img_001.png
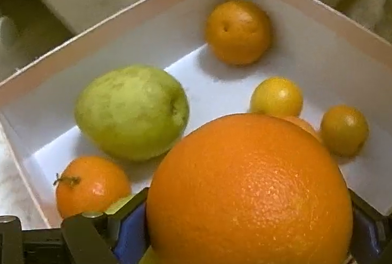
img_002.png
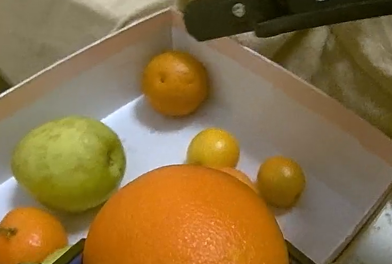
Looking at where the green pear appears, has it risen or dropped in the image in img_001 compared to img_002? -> Risen
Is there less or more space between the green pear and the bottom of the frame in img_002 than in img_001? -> Less
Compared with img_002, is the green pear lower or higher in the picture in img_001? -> Higher
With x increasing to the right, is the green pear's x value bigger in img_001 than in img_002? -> Yes
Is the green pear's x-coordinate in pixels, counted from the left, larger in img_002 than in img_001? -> No
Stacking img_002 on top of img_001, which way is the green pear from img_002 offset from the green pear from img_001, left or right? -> Left
